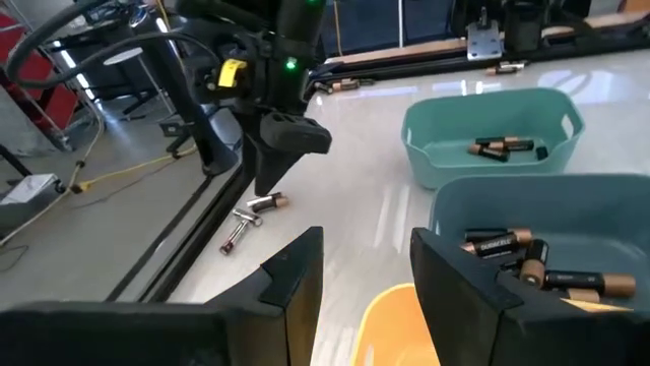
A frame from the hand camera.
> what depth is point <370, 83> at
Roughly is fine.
Its depth is about 60 centimetres.
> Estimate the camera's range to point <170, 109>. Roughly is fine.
351 centimetres from the camera.
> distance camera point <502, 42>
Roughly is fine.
Maybe 55 centimetres.
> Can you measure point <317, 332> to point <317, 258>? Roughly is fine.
Around 20 centimetres, point to point.
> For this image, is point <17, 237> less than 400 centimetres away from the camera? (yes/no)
Yes.
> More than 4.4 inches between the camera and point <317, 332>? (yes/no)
Yes.
